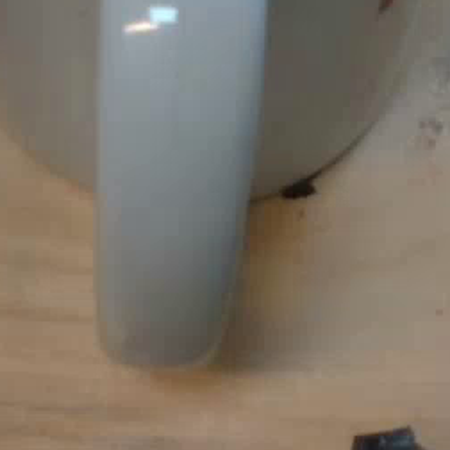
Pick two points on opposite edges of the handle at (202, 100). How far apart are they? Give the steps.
Actual size ~ 1.7 cm
Edges: (99, 97), (260, 102)
Apparent size = sqrt((260 - 99)**2 + (102 - 97)**2) = 161 px
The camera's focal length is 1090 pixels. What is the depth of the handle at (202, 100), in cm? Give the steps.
Depth = focal length * actual size / apparent size = 1090 * 1.7 / 161 = 11.5 cm
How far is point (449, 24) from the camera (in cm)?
21.6
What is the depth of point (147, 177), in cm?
11.5
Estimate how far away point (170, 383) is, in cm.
18.0
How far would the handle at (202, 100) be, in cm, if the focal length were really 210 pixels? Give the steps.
Depth = focal length * actual size / apparent size = 210 * 1.7 / 161 = 2.2 cm
